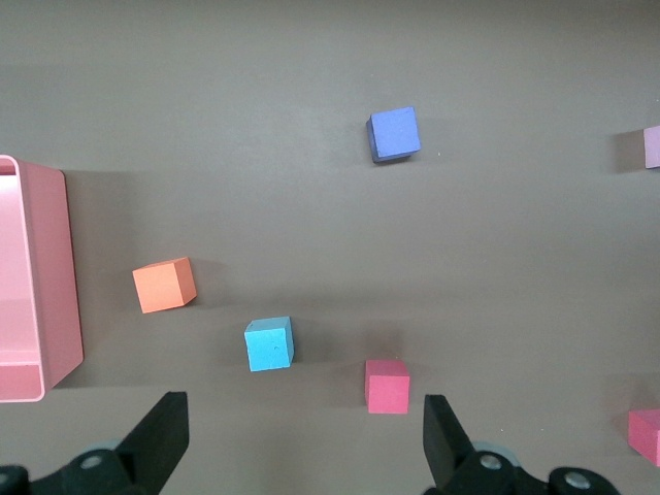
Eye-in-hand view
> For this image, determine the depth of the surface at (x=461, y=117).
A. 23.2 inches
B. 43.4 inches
A
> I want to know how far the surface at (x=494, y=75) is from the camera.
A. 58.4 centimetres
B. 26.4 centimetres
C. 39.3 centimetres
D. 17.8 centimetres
A
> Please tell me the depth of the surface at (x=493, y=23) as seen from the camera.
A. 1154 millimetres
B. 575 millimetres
B
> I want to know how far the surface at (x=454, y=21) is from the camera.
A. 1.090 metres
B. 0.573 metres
B
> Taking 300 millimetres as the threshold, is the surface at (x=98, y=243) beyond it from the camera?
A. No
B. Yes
B
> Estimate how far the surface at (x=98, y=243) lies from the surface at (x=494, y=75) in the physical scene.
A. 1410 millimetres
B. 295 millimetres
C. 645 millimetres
C
